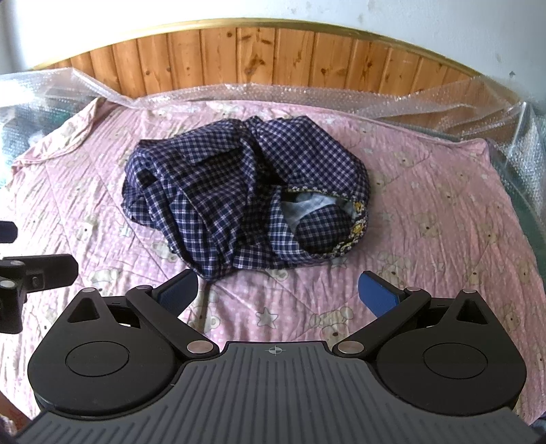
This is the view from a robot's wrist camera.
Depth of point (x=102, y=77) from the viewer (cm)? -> Point (x=102, y=77) is at a depth of 53.4 centimetres.
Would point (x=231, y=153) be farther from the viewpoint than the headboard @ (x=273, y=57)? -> No.
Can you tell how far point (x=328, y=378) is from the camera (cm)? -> Point (x=328, y=378) lies at roughly 4.9 centimetres from the camera.
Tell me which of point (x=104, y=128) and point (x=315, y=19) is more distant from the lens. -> Of point (x=104, y=128) and point (x=315, y=19), the more remote from the camera is point (x=104, y=128).
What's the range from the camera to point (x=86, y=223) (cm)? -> Along the camera's viewing axis, point (x=86, y=223) is 37.7 centimetres out.
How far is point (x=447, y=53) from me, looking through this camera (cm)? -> The depth of point (x=447, y=53) is 41.1 centimetres.
